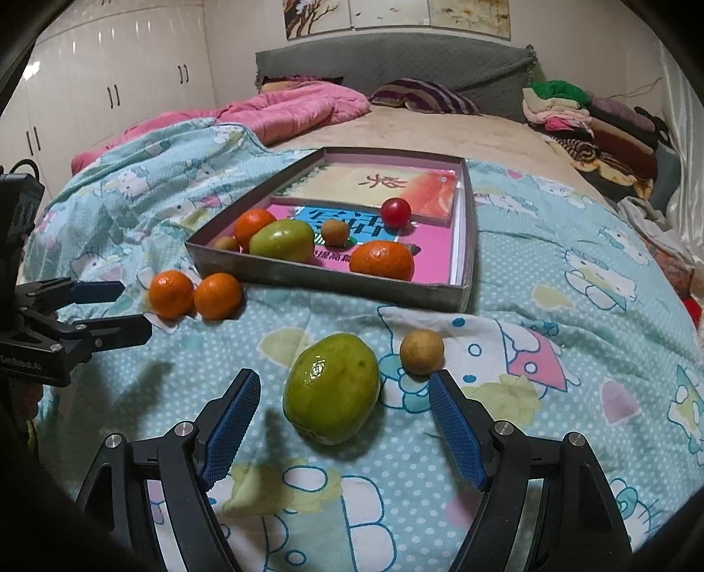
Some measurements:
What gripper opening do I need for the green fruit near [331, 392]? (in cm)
~4.1 centimetres
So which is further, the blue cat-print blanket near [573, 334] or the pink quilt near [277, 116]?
The pink quilt
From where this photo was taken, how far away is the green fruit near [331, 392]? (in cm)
~11.0 centimetres
